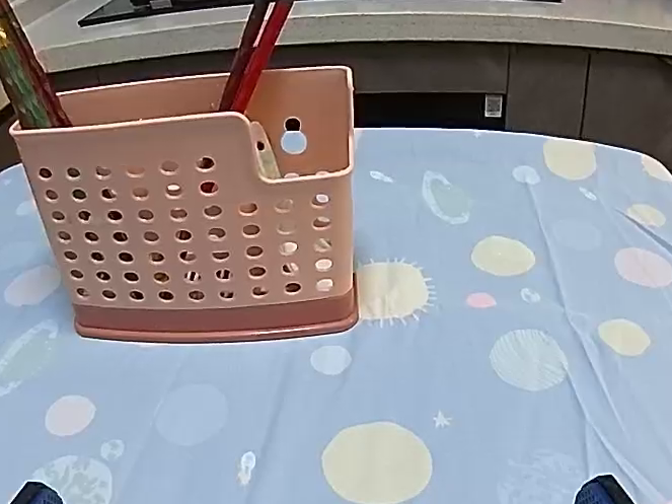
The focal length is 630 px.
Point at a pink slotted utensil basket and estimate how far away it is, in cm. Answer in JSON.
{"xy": [172, 238], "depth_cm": 33.5}
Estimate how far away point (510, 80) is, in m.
0.813
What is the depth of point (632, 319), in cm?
37.1
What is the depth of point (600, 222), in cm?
45.7
